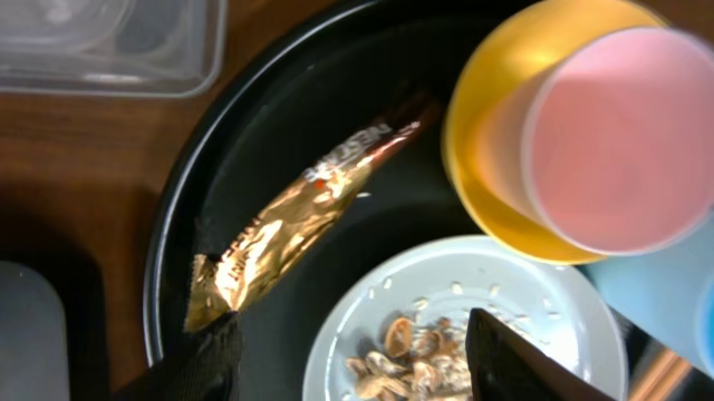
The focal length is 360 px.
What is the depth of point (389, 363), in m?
0.210
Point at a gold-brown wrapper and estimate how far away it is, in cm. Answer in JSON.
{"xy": [231, 282], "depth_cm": 17.6}
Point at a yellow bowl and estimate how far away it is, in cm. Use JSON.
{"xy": [556, 26], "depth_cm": 15.5}
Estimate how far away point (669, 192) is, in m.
0.130
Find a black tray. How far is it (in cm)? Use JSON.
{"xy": [310, 93], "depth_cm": 19.7}
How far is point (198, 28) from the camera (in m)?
0.188
